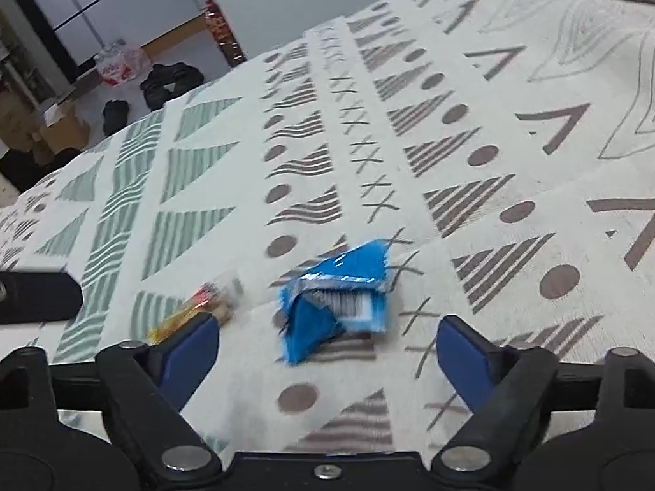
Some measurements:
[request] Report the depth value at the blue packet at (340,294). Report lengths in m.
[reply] 0.199 m.
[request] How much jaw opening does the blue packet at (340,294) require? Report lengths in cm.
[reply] 3.3 cm.
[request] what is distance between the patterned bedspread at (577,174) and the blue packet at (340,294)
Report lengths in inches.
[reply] 5.0 in.
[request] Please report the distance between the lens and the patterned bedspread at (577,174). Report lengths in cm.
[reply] 20.9 cm.
